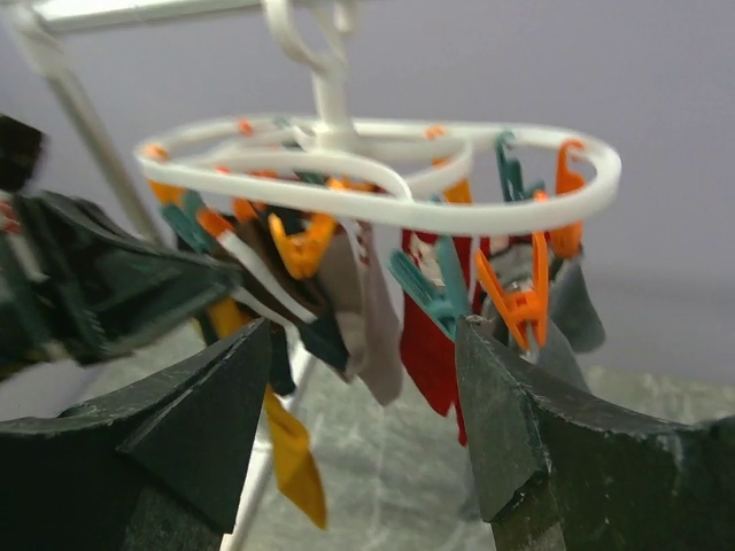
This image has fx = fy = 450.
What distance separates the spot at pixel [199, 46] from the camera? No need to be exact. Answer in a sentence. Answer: The spot at pixel [199, 46] has a depth from the camera of 582 millimeters.
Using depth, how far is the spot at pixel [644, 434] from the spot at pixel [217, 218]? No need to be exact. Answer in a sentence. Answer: The vector from the spot at pixel [644, 434] to the spot at pixel [217, 218] has a length of 273 millimeters.
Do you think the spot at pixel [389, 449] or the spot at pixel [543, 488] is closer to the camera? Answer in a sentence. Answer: The nearer to the camera, of the spot at pixel [389, 449] and the spot at pixel [543, 488], is the spot at pixel [543, 488].
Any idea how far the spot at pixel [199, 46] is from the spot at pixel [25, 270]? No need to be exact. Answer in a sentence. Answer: The spot at pixel [25, 270] lies at a distance from the spot at pixel [199, 46] of about 456 millimeters.
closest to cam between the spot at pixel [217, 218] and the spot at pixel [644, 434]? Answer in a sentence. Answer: From the camera's viewpoint, the closer of the spot at pixel [217, 218] and the spot at pixel [644, 434] is the spot at pixel [644, 434].
